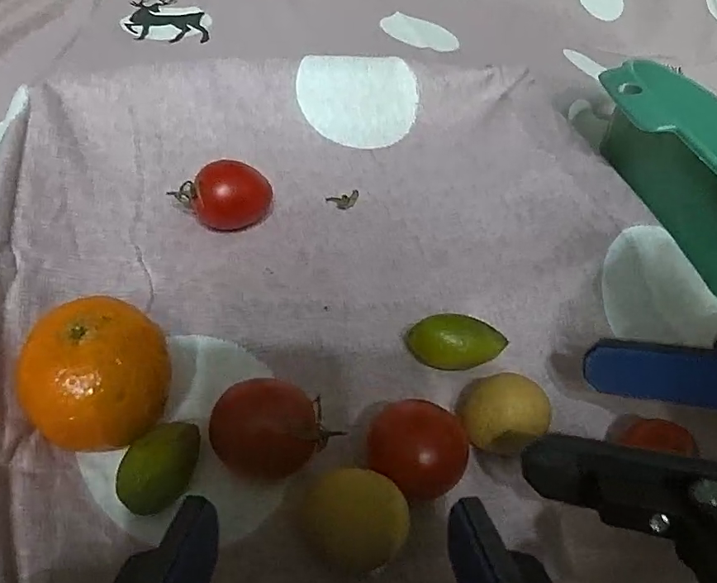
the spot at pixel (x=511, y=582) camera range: 74 millimeters.
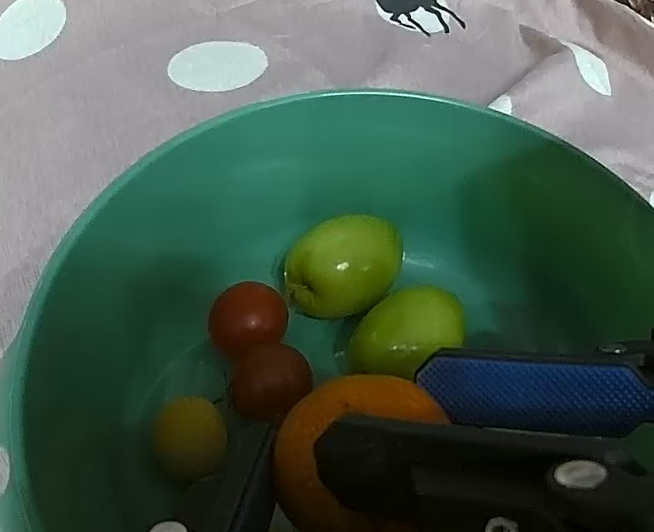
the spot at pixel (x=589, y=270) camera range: 176 millimeters.
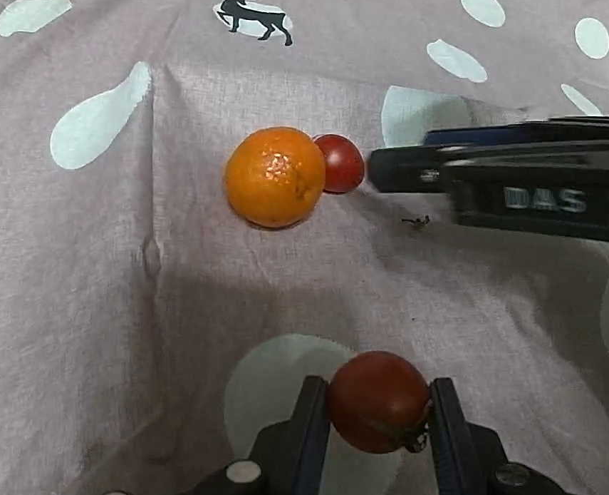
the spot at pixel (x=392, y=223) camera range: 218 millimeters.
